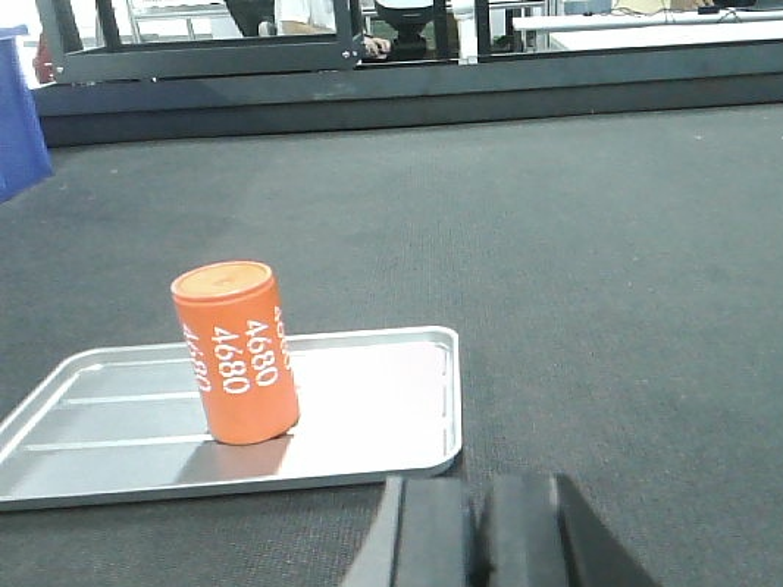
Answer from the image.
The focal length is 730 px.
- How long is the orange capacitor @ (x=226, y=301), as best you can tell? No need to be exact.
- 9 cm.
- Before the grasp: does the orange capacitor @ (x=226, y=301) fit within a 10 cm grip aperture? Yes or no?
- Yes.
- Compute the depth of the shallow grey tray @ (x=109, y=432) in camera coordinates. No need to be exact.
- 38 cm.
